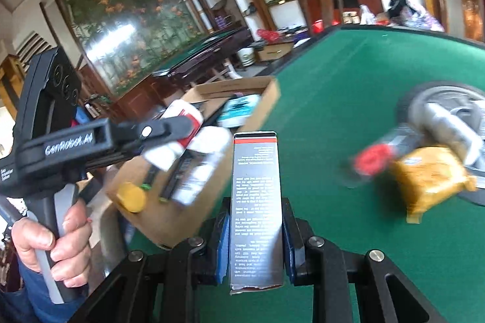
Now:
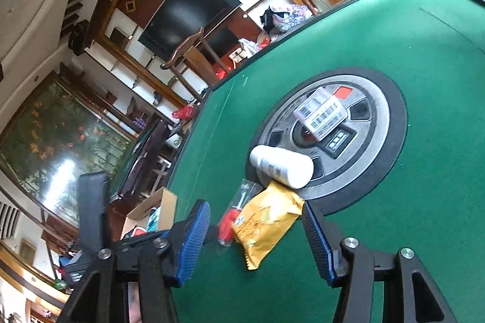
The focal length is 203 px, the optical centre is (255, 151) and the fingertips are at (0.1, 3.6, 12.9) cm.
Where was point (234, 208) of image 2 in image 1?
[386, 145]
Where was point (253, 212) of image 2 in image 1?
[432, 161]
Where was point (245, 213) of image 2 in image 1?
[422, 157]
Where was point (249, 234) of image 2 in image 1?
[426, 181]
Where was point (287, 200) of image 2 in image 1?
[461, 170]
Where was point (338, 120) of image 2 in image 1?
out of view
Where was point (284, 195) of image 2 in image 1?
[457, 164]
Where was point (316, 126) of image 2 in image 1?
[482, 127]
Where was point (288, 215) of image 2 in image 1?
[461, 184]
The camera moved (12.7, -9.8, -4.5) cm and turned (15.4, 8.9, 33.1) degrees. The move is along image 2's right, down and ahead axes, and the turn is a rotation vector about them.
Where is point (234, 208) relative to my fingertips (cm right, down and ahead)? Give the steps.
Same point in image 1: (386, 145)
Lens distortion: too large to triangulate
Estimated depth ≈ 25.4 cm
Right of the camera ≈ -2.7 cm
Down from the camera ≈ 7.4 cm
From the fingertips = (right, down, depth) − fingertips = (-2.7, 7.4, 25.4) − (0.1, 3.6, 12.9) = (-2.8, 3.8, 12.5) cm
Between the fingers? no
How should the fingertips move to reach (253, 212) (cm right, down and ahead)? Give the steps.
Same point in image 1: (432, 161)
Lens distortion: too large to triangulate
Estimated depth ≈ 20.6 cm
Right of the camera ≈ -0.2 cm
Down from the camera ≈ 6.4 cm
From the fingertips = (right, down, depth) − fingertips = (-0.2, 6.4, 20.6) − (0.1, 3.6, 12.9) = (-0.3, 2.8, 7.7) cm
Between the fingers? no
